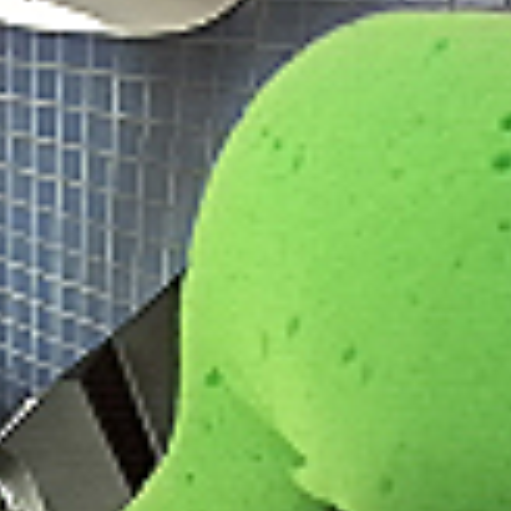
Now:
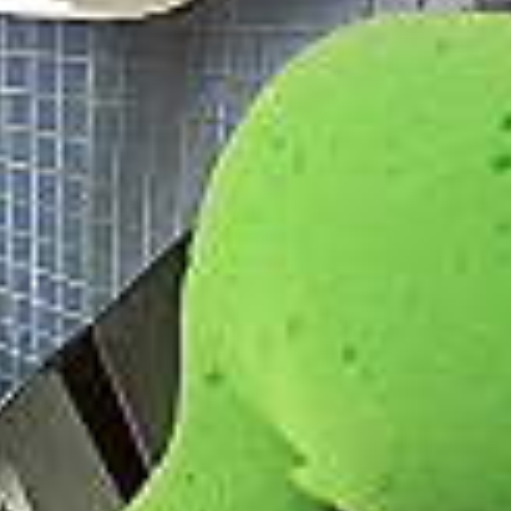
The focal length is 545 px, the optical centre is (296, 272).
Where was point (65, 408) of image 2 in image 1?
[84, 414]
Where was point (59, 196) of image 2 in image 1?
[83, 207]
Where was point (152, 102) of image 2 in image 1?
[177, 116]
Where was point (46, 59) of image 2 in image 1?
[73, 71]
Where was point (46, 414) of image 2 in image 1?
[66, 420]
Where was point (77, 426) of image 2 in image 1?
[96, 433]
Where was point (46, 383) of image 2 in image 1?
[66, 389]
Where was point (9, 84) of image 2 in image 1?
[39, 97]
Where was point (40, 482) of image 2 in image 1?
[58, 490]
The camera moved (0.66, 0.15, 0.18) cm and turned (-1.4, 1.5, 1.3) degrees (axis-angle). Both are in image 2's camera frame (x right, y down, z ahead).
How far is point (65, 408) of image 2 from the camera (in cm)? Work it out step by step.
In image 1: (84, 414)
Lens distortion: small
With the camera's turn undone = (84, 414) rotated by (1.4, -1.5, -1.3) degrees = (72, 406)
Disparity in x = 72 - 65 = 7 px, too small to triangulate
Depth by eye ≈ 45.7 cm
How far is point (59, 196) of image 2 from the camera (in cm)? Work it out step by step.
In image 1: (83, 207)
Lens distortion: small
With the camera's turn undone = (83, 207) rotated by (1.4, -1.5, -1.3) degrees = (64, 198)
Disparity in x = 64 - 59 = 5 px, too small to triangulate
Depth by eye ≈ 78.7 cm
